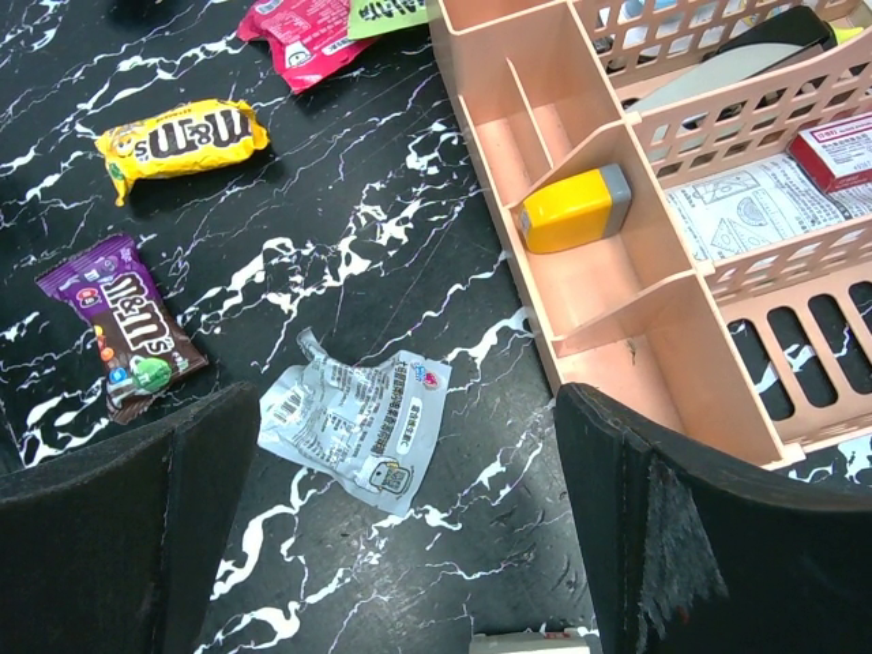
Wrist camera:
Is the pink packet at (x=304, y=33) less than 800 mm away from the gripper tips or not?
Yes
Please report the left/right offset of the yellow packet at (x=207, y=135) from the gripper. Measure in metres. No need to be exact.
0.14 m to the left
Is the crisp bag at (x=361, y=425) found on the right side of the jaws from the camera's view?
No
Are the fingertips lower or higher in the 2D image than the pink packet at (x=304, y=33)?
Lower
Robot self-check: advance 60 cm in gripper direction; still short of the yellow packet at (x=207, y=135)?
No
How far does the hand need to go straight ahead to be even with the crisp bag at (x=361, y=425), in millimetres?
60 mm
